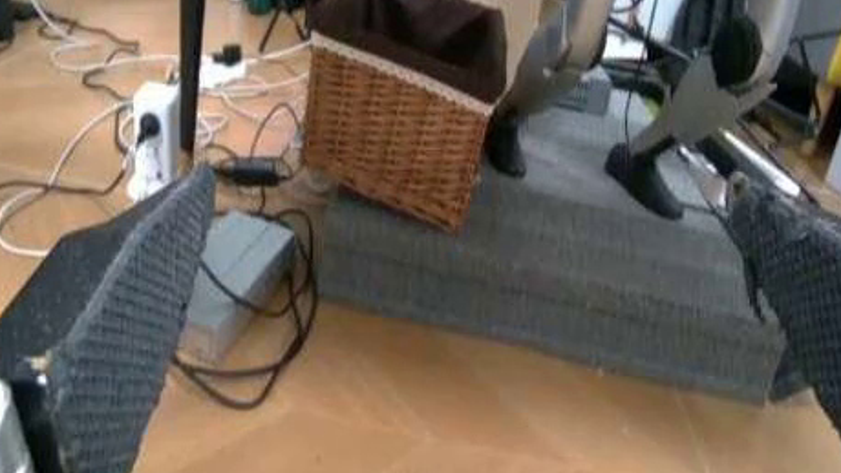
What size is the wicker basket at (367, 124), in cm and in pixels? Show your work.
Actual size ≈ 29.1 cm
Edges: (308, 101), (477, 169)
Apparent size = √((477 − 308)² + (169 − 101)²) = 182 px
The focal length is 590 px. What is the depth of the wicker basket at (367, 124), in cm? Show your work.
Distance from the camera = focal length × actual size / apparent size = 590 × 29.1 / 182 = 94.3 cm
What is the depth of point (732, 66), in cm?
103.1
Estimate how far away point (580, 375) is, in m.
0.951
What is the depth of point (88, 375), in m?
0.076
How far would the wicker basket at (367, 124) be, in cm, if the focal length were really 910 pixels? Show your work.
Distance from the camera = focal length × actual size / apparent size = 910 × 29.1 / 182 = 145.5 cm
